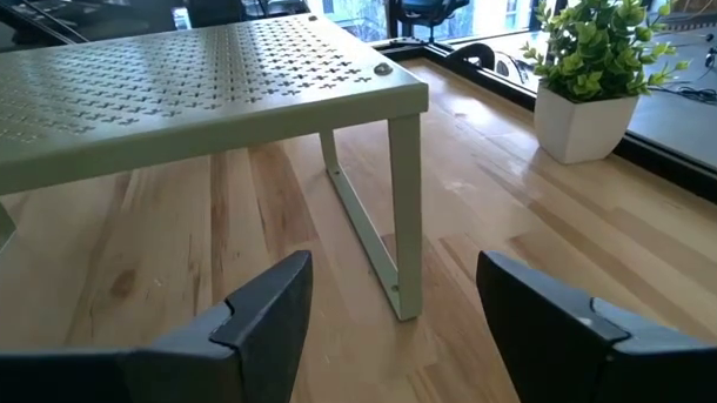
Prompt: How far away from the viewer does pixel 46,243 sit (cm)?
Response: I'd estimate 34.1 centimetres.

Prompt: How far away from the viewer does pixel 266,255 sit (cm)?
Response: I'd estimate 30.7 centimetres.

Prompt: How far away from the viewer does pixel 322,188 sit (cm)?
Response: I'd estimate 38.2 centimetres.

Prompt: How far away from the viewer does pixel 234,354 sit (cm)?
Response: I'd estimate 5.7 centimetres.

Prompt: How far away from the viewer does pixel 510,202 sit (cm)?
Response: I'd estimate 33.8 centimetres.

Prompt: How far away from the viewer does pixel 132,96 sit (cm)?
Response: I'd estimate 17.4 centimetres.

